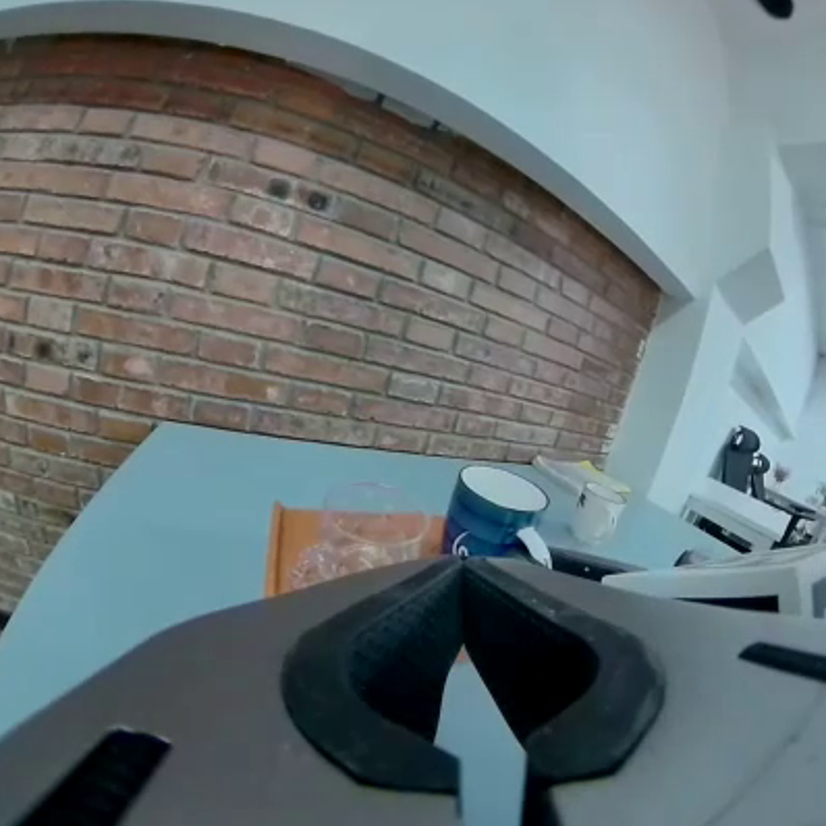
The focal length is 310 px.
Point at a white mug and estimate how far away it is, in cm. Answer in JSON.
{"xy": [598, 511], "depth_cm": 48.0}
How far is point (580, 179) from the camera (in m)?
0.528
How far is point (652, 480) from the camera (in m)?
0.895
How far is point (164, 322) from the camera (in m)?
0.409
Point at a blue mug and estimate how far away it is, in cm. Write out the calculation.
Pixel: (497, 509)
Edges: (448, 507), (537, 518)
Apparent size = √((537 − 448)² + (518 − 507)²) = 90 px
Physical size ≈ 6.6 cm
Distance from the camera = focal length × physical size ÷ apparent size = 310 × 6.6 ÷ 90 = 22.7 cm
